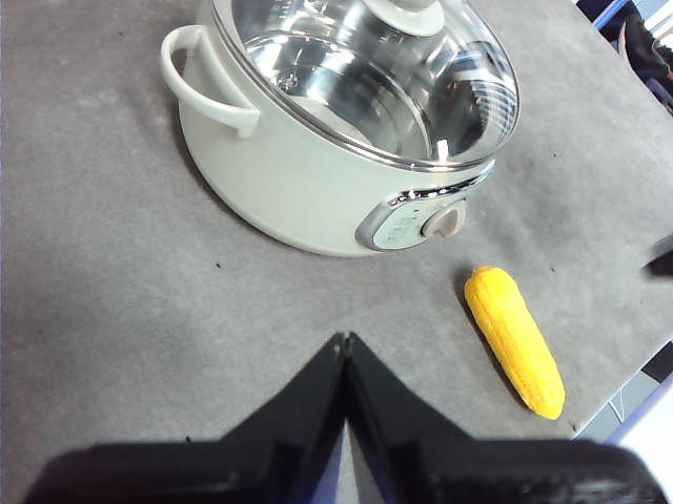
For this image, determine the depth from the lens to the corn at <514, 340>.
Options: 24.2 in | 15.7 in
15.7 in

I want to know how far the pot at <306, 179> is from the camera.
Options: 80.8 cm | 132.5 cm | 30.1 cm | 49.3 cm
30.1 cm

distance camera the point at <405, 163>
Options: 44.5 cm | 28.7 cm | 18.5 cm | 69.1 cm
28.7 cm

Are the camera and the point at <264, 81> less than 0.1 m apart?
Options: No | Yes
No

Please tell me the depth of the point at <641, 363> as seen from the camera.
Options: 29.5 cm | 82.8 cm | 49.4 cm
49.4 cm

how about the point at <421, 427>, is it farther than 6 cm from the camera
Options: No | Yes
Yes

